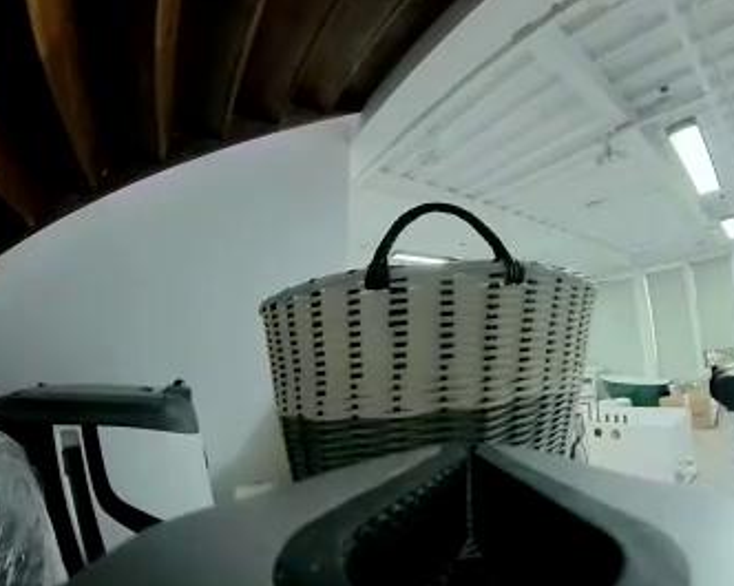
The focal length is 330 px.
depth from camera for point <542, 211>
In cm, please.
326.3 centimeters
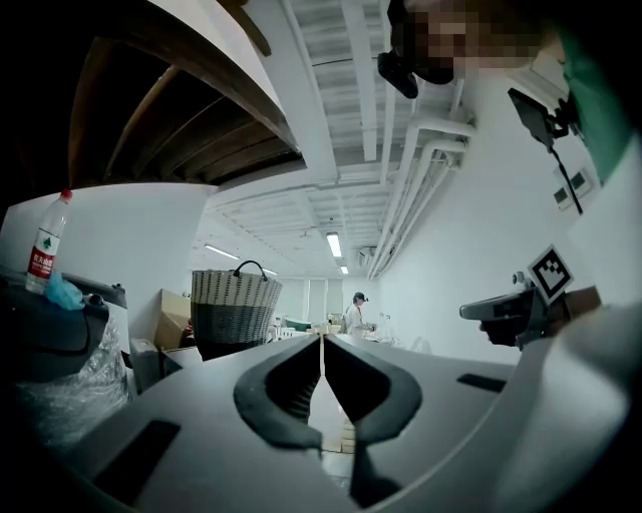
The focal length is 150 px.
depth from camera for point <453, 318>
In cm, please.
113.6 centimeters
